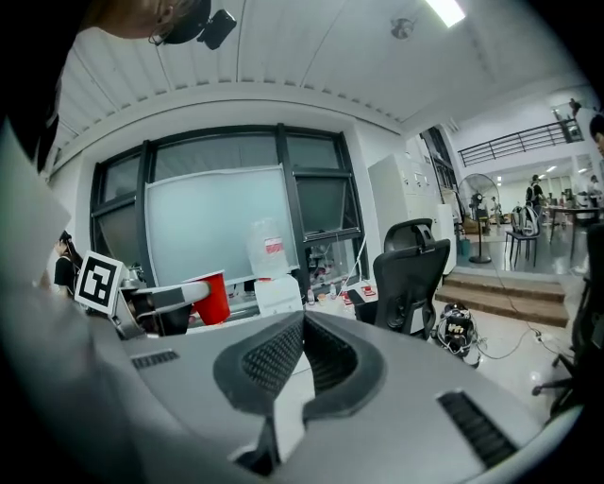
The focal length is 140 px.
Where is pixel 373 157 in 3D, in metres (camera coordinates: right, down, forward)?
(0.922, -1.137, 1.662)

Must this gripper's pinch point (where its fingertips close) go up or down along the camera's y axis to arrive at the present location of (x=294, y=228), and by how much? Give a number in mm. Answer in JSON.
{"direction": "up", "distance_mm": 198}

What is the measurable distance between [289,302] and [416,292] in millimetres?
844

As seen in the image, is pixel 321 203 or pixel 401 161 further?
pixel 321 203

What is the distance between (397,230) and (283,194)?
1314 mm

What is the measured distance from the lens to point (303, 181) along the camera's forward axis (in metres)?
1.733

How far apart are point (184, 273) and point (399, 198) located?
2.410m

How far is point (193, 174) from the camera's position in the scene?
1.261 m

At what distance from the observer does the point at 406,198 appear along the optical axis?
4.052ft

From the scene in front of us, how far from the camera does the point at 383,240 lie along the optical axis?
1589 millimetres

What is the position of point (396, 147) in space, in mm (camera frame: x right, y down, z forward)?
(1539, -1569, 1897)

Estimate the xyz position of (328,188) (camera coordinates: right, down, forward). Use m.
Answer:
(0.326, -0.724, 1.873)

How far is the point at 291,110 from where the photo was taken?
4.310ft

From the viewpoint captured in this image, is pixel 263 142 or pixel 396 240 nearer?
pixel 396 240

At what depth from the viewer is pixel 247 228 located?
38.19 inches

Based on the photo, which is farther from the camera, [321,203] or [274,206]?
[321,203]

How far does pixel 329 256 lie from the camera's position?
219.4 centimetres

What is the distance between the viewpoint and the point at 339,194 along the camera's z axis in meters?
1.943

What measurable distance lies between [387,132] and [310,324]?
291.5cm

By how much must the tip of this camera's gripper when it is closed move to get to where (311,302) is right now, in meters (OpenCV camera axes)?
(0.080, 0.599, 1.355)

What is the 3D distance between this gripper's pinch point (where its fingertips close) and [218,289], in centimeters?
16.1

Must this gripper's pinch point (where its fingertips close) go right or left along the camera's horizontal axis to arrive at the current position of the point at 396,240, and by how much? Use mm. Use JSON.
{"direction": "right", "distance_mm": 493}

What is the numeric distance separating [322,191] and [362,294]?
4.473ft

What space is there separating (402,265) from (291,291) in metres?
0.720

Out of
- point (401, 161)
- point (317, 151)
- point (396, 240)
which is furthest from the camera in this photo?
point (317, 151)

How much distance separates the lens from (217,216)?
1371 mm

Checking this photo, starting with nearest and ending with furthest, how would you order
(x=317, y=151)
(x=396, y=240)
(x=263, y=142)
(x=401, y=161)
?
1. (x=396, y=240)
2. (x=401, y=161)
3. (x=263, y=142)
4. (x=317, y=151)
